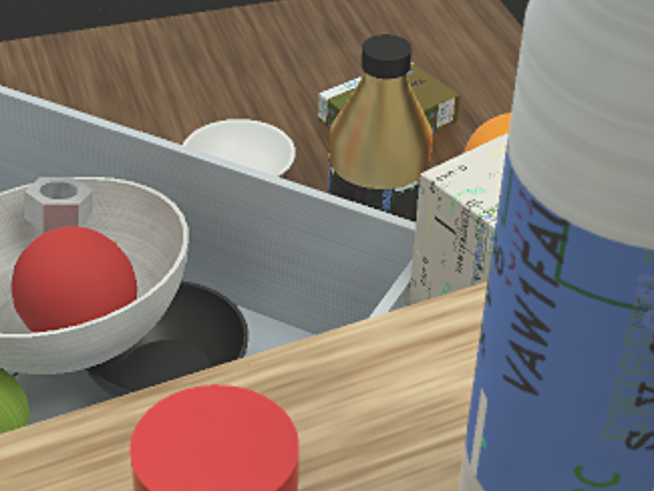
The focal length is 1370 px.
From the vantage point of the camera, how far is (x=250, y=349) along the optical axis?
91.9cm

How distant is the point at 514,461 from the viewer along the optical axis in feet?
1.263

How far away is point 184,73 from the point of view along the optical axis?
3.904 ft

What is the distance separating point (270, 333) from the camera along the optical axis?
932mm

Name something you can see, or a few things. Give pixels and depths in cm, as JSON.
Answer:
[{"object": "nut", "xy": [57, 204], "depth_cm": 86.7}]

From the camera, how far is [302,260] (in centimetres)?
89.6

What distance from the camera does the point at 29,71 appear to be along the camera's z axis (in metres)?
1.187

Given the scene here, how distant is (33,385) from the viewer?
0.887 m
